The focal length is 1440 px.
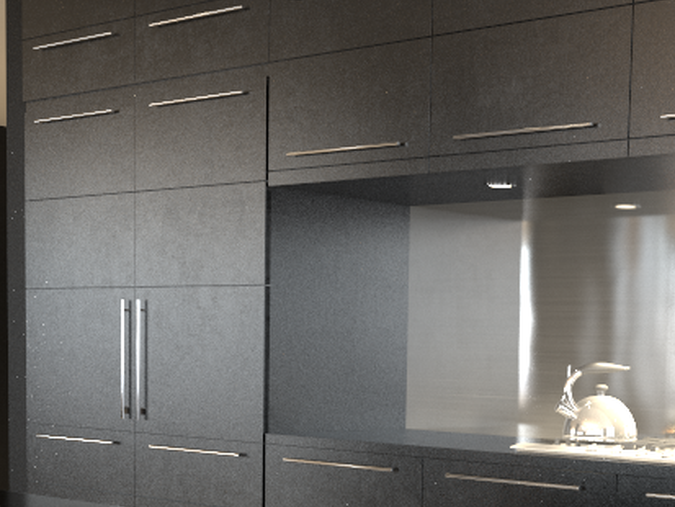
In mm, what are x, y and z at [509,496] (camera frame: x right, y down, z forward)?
(491, 693, 4104)

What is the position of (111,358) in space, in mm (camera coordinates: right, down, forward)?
(-836, 397, 5493)

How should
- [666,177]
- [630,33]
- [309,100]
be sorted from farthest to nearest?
1. [309,100]
2. [666,177]
3. [630,33]

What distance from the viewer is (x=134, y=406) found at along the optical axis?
538 cm

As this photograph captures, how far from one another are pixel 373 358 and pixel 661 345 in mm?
1129

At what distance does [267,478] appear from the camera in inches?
191

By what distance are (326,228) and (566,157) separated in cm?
126

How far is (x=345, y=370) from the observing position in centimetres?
514

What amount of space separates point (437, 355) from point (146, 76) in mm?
1429

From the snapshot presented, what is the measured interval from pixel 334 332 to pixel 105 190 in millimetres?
1073

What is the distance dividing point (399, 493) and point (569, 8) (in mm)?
1503

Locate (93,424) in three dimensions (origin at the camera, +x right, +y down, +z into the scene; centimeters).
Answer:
(-92, 65, 556)

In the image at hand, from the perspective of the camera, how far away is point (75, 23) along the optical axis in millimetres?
5732

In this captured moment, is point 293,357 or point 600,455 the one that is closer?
point 600,455

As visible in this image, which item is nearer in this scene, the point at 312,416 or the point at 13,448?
the point at 312,416

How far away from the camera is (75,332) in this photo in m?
5.66

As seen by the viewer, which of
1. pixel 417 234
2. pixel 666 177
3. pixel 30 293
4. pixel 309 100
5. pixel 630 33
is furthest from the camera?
pixel 30 293

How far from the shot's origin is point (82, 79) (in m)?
5.69

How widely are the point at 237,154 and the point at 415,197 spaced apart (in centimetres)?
62

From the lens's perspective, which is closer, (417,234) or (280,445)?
(280,445)

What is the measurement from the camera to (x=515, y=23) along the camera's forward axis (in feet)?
13.8

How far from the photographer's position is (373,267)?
5260mm

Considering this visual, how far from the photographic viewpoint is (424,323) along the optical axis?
5.32 meters
